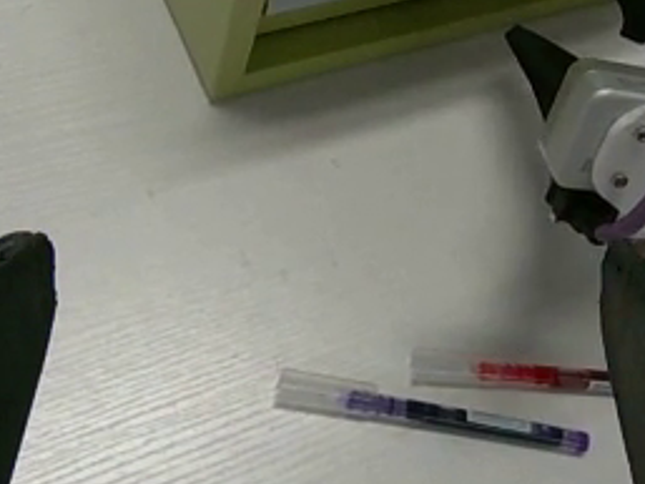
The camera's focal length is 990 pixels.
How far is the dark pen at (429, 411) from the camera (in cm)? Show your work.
True size ≈ 14.2 cm
Opposite edges: (276, 387), (588, 437)
Size in pixels = √((588 − 276)² + (437 − 387)²) = 316 px
Depth = focal length × true size ÷ size in pixels = 990 × 14.2 ÷ 316 = 44.5 cm
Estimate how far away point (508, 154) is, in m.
0.52
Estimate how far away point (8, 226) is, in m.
0.43
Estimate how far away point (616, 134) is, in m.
0.33
